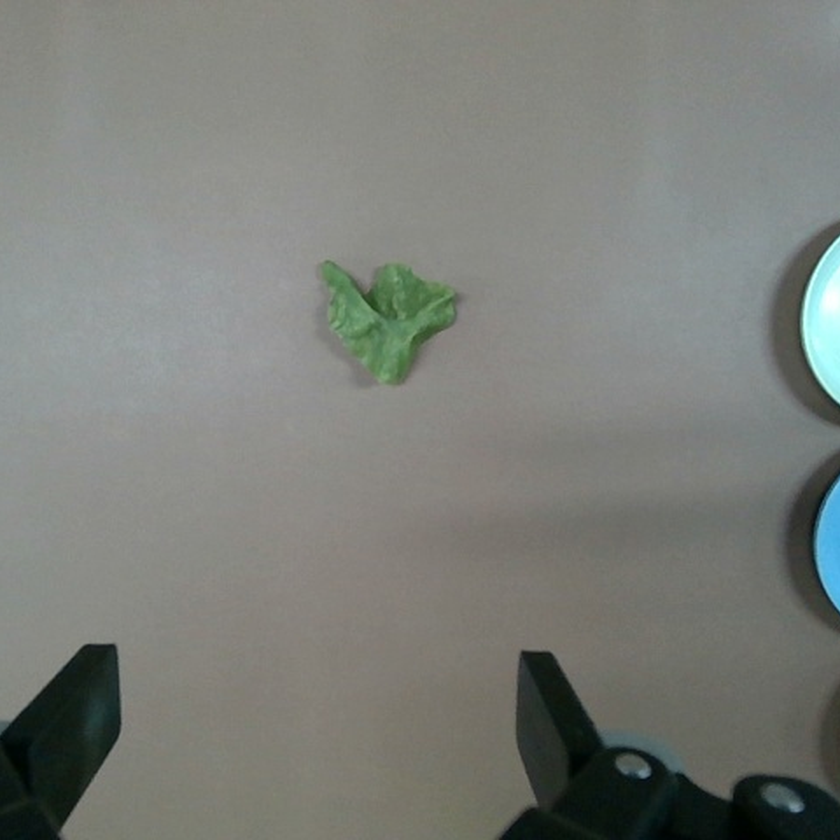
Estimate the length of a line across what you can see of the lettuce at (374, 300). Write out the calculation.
True size ≈ 11.2 cm
Edges: (329, 261), (424, 343)
Size in pixels = √((424 − 329)² + (343 − 261)²) = 125 px
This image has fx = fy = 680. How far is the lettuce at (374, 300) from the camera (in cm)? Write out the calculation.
Depth = focal length × true size / size in pixels = 680 × 11.2 / 125 = 60.9 cm
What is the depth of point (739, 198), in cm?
60.9
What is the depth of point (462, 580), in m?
0.636
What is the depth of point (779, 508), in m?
0.629
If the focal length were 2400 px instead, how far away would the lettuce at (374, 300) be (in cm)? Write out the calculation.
Depth = focal length × true size / size in pixels = 2400 × 11.2 / 125 = 215.0 cm
